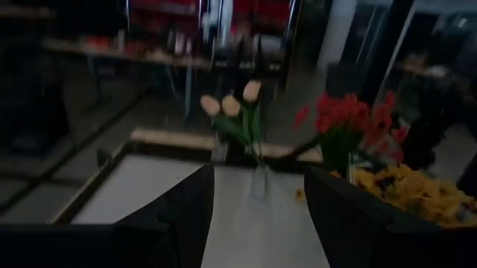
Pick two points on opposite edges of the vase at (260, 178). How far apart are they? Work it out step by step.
True span ≈ 10.1 cm
Endpoints: (259, 199), (261, 164)
Span in pixels = √((261 − 259)² + (199 − 164)²) = 35 px
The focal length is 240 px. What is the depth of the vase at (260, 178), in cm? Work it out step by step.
Distance from the camera = focal length × true span / span in pixels = 240 × 10.1 / 35 = 69.3 cm
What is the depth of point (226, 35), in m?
2.51
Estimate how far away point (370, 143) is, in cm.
55.2
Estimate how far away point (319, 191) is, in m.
0.09
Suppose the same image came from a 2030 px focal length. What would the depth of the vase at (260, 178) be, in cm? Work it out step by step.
Distance from the camera = focal length × true span / span in pixels = 2030 × 10.1 / 35 = 585.8 cm
